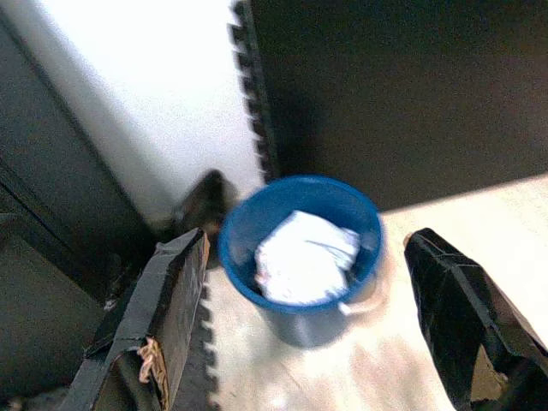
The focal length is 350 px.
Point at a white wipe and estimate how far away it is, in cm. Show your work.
Pixel: (305, 256)
Endpoints: (258, 247), (343, 272)
Size in pixels = sqrt((343 - 258)^2 + (272 - 247)^2) = 89 px
Actual size ≈ 20.2 cm
Distance from the camera = focal length * actual size / size in pixels = 350 * 20.2 / 89 = 79.4 cm
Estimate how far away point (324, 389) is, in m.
0.746
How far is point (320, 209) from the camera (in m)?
0.773
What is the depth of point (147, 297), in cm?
7.3
